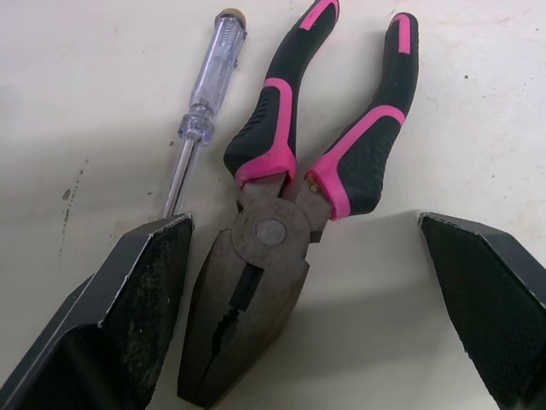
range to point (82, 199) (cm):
11
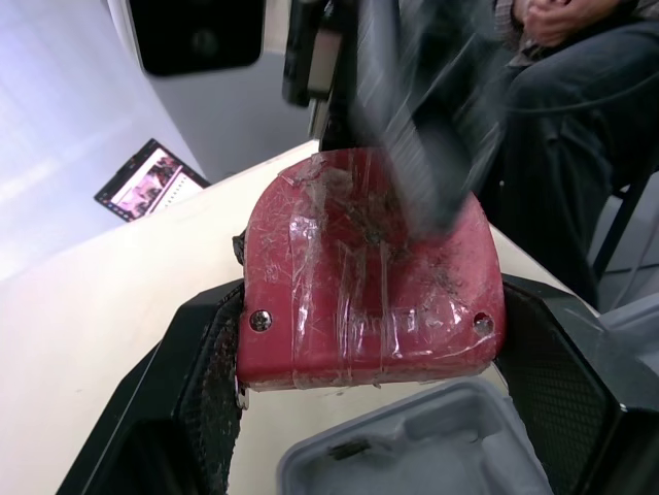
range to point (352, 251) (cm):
9
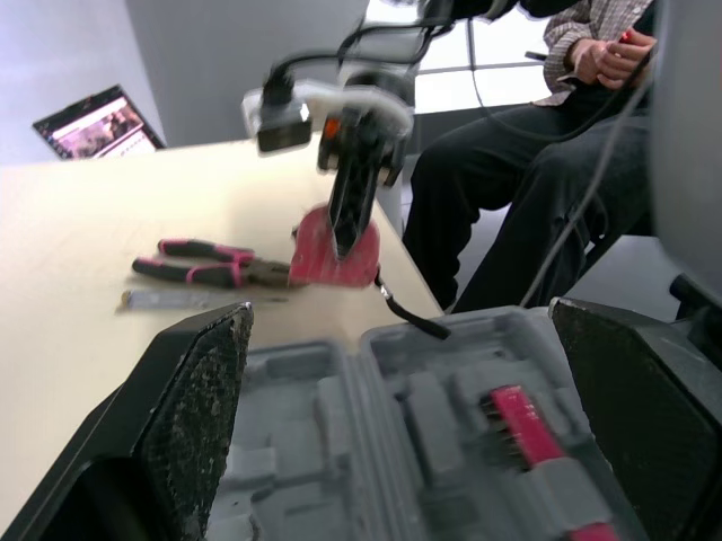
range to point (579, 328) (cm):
9
